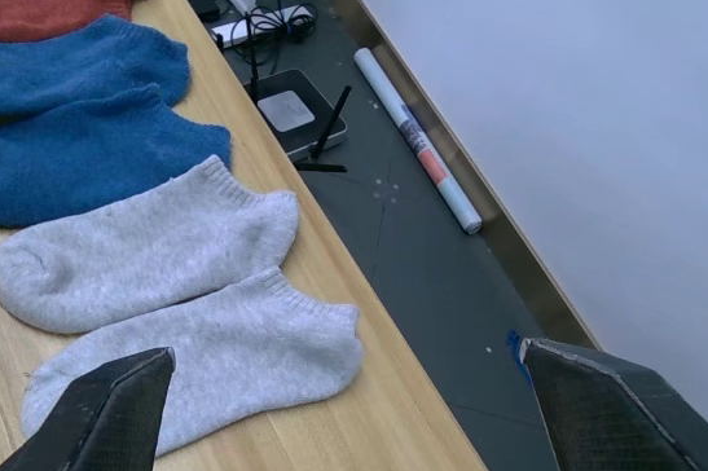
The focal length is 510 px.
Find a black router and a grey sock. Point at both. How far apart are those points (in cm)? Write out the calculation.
Black router: pixel (303, 120), depth ~ 117.8 cm
Grey sock: pixel (188, 237), depth ~ 33.6 cm
Offset in the image plane ~ 38.9 cm
Depth offset = 117.8 - 33.6 = 84.2 cm
Total distance = sqrt(offset in the image plane**2 + depth offset**2) = sqrt(38.9**2 + 84.2**2) = 92.8 cm
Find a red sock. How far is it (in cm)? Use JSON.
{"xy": [13, 20], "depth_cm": 38.8}
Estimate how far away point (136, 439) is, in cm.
8.2
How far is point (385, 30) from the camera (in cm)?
131.7
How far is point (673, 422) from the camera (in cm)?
6.7
